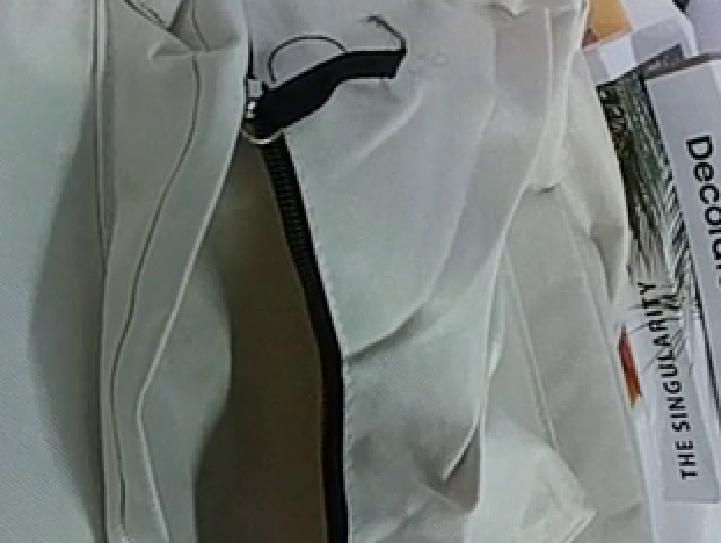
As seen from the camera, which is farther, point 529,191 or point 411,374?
point 529,191

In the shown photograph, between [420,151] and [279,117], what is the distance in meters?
0.045

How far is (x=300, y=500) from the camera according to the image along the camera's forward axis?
0.704ft

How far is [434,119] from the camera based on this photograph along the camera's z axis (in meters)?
0.226

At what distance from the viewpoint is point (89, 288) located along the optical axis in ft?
0.645

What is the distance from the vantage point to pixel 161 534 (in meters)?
0.183

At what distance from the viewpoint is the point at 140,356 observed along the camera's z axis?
0.178m

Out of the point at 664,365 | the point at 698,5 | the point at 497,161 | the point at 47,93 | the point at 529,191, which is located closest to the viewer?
the point at 47,93

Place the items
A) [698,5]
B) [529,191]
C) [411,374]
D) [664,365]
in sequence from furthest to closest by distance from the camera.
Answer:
[698,5] → [664,365] → [529,191] → [411,374]

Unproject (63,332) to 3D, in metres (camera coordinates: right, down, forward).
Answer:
(-0.075, 0.015, 0.190)

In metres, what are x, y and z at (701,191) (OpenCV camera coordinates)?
(0.193, -0.045, 0.417)

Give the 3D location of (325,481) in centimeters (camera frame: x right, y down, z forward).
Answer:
(-0.8, 5.3, 19.6)

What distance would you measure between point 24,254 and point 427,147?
11.3 centimetres

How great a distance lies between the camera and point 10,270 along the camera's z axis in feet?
0.582

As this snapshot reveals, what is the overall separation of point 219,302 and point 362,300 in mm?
43

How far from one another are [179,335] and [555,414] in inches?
6.92

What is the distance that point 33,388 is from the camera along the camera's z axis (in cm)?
18.1

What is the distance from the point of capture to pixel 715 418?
43.4cm

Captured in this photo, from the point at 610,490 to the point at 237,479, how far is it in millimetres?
175

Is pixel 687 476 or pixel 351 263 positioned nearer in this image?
pixel 351 263

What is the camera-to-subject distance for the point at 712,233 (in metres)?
0.418

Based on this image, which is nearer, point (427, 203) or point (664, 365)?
point (427, 203)
